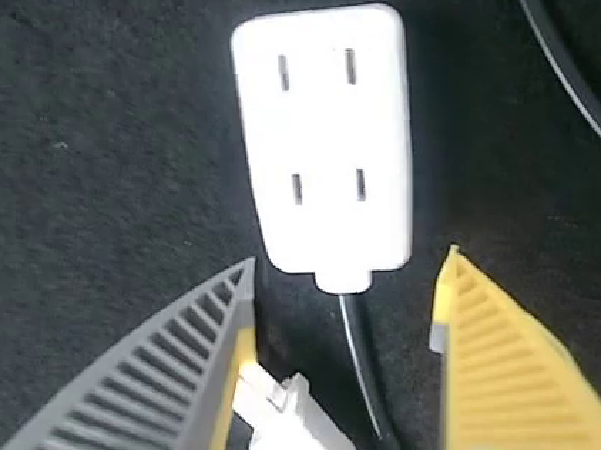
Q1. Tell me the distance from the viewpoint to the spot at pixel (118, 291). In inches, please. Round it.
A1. Maybe 6 inches.

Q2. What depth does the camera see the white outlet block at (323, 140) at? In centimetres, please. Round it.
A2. Close to 12 centimetres.

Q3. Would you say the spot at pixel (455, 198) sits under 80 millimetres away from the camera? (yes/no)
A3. No

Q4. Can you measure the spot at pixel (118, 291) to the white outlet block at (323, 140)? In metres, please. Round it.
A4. They're about 0.07 metres apart.

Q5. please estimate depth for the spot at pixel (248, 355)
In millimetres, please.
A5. It's about 115 millimetres away.

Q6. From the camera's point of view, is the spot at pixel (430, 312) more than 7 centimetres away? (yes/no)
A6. Yes

